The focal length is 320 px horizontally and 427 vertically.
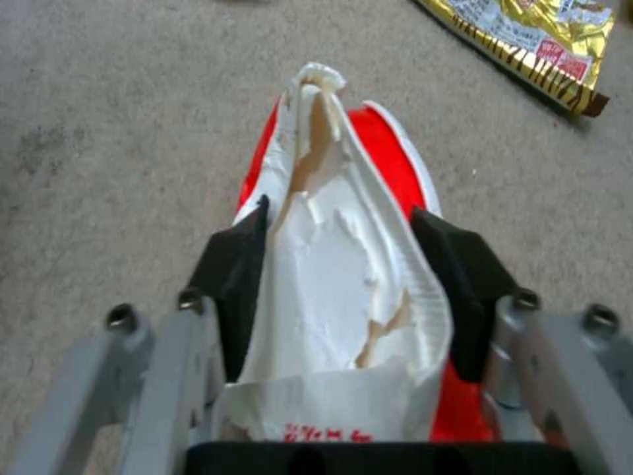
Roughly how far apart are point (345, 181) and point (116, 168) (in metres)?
0.11

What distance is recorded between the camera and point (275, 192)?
136mm

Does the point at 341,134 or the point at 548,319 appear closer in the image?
the point at 548,319

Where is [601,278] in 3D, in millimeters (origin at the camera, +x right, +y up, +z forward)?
(150, -15, 167)

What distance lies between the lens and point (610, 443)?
52mm

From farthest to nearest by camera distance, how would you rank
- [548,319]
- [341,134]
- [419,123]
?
[419,123] → [341,134] → [548,319]

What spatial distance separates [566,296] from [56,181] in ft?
0.82

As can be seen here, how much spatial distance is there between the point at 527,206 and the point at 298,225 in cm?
14.1

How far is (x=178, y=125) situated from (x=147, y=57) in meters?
0.05

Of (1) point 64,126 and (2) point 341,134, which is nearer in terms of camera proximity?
(2) point 341,134

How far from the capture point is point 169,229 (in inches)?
5.82

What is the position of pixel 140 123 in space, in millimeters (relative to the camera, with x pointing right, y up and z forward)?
(-94, 47, 171)

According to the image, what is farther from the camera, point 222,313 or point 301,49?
point 301,49

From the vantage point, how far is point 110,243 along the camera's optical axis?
0.463 ft

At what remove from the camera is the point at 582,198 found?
0.19 metres

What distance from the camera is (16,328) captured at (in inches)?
4.81

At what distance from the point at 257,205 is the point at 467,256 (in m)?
0.08

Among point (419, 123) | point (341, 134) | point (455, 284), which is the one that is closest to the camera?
point (455, 284)

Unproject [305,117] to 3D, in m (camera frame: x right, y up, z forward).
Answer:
(-0.005, 0.039, 0.137)

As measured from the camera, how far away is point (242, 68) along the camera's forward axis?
201 mm

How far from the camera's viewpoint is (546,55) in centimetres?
22.3

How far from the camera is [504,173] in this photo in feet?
0.64

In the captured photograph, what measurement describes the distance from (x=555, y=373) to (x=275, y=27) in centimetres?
22.1
